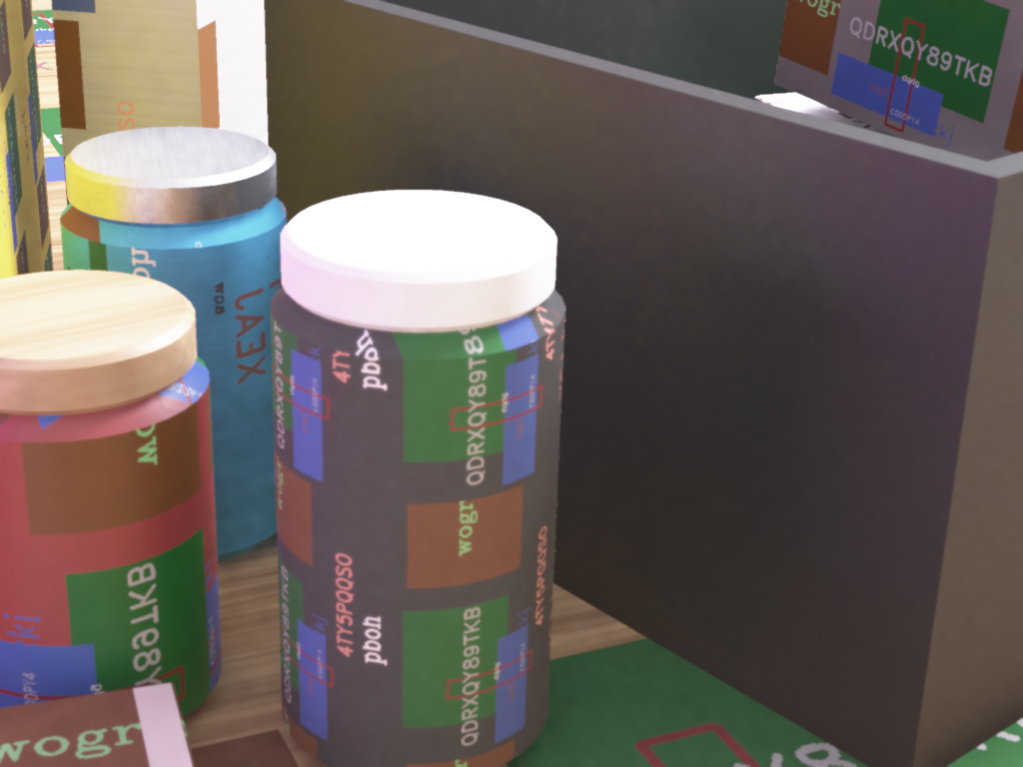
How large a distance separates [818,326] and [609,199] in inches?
3.14

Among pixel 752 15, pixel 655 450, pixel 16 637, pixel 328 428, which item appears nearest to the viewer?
pixel 328 428

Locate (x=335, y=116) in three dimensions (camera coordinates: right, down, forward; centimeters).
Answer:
(-6.0, -9.1, 58.4)

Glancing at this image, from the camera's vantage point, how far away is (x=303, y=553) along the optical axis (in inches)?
17.04

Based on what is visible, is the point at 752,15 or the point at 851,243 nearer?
the point at 851,243

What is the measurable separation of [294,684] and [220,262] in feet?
0.446

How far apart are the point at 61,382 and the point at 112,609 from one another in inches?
2.53

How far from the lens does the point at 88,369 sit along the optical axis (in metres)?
0.419

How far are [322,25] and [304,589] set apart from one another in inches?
8.79

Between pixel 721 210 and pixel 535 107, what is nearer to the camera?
pixel 721 210

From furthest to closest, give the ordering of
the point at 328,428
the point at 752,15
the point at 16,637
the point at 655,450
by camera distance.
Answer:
the point at 752,15, the point at 655,450, the point at 16,637, the point at 328,428

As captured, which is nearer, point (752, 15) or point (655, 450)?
point (655, 450)

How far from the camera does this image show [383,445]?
40.8 centimetres

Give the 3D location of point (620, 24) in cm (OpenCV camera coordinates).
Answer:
(4.5, -14.8, 70.7)

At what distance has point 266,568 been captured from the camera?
0.559 metres

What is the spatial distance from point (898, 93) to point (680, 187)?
194mm

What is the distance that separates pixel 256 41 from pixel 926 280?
37.0cm

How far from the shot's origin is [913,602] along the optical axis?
0.442 m

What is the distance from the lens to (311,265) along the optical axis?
0.403 meters

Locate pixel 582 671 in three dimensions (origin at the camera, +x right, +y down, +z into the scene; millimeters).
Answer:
(21, 85, 508)

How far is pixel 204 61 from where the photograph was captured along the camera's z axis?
0.645 meters

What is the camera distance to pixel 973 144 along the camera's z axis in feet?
2.006

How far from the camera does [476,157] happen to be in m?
0.533
